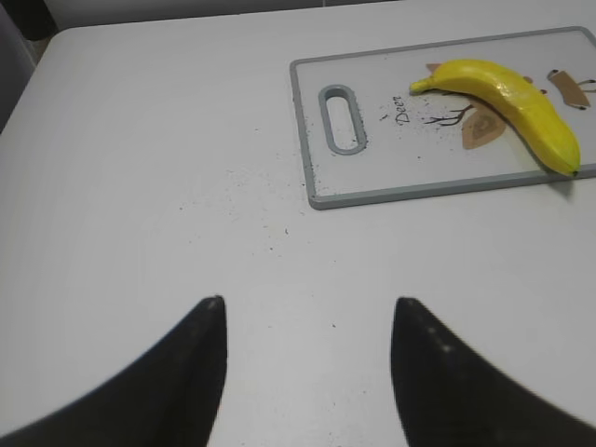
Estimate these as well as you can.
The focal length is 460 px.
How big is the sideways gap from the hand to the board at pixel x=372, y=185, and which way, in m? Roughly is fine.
0.07 m to the right.
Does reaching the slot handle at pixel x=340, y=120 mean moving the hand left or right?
Right.
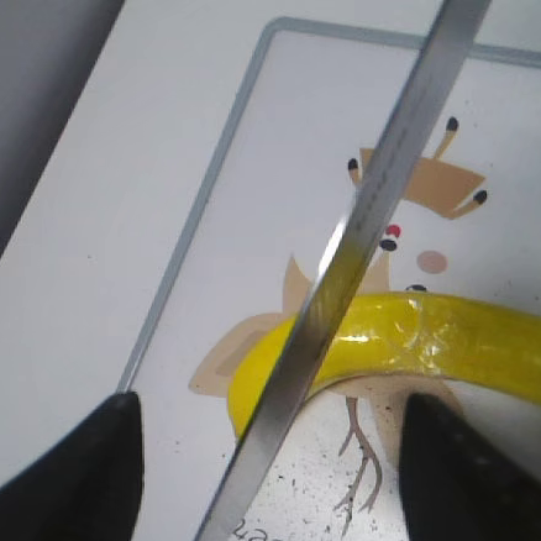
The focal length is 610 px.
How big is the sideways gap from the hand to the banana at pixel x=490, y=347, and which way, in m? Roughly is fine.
0.09 m to the right.
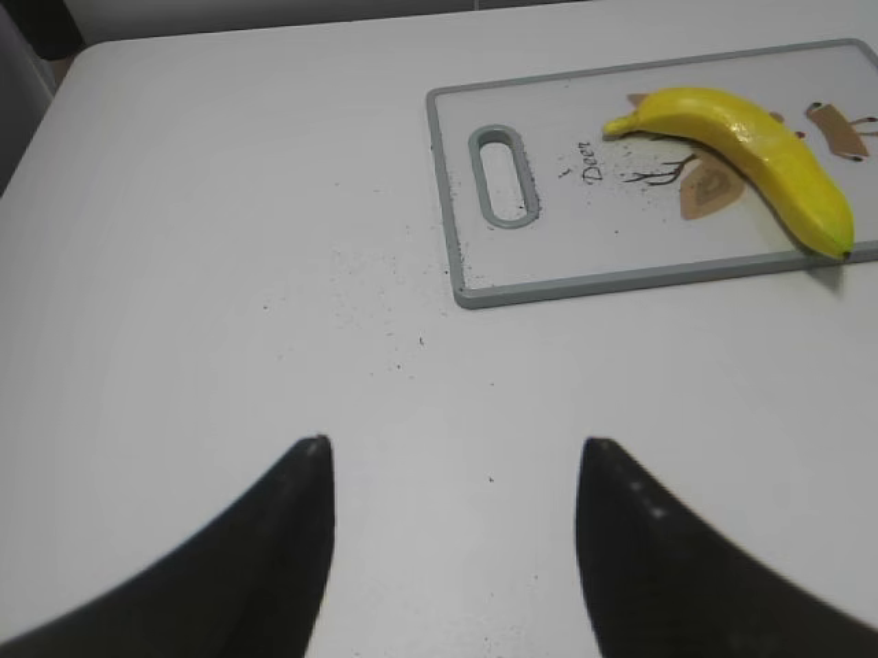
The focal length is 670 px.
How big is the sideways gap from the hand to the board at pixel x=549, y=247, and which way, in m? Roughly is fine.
0.07 m to the right.
